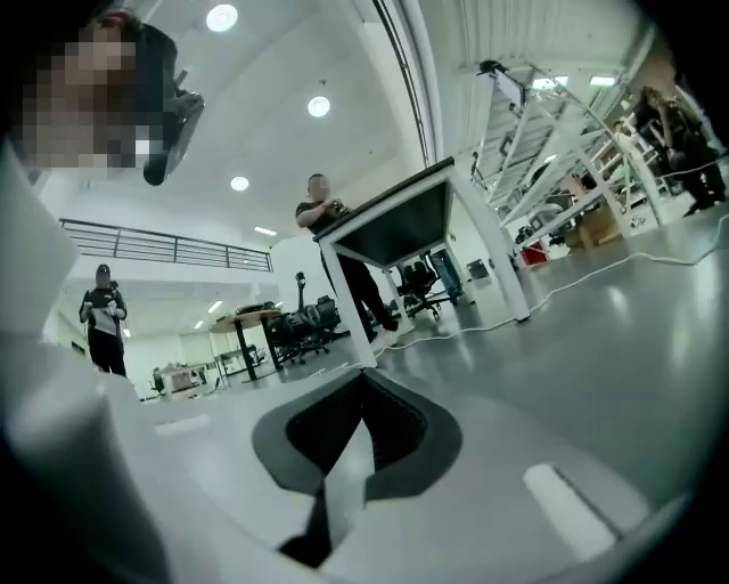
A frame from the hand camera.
> In this picture, how far from the camera is the spot at pixel (417, 227) in feet? Leave out the unit.
4.0
> In this picture, how far from the camera is the spot at pixel (451, 175) in feet? Leave out the unit.
2.1
> In this picture, how far from the camera is the spot at pixel (279, 334) in feet? Leave out the unit.
6.7
> In this picture, how far from the camera is the spot at pixel (287, 218) in feet? Leave out the unit.
24.5
> In this picture, how far from the camera is the spot at pixel (291, 257) in feet? Leave out the unit.
17.0
> In this picture, how far from the camera is the spot at pixel (289, 308) in feet? Leave out the unit.
16.2
> How far does the spot at pixel (468, 259) lie from the point of view of this shot in feet? Leave out the unit.
17.6
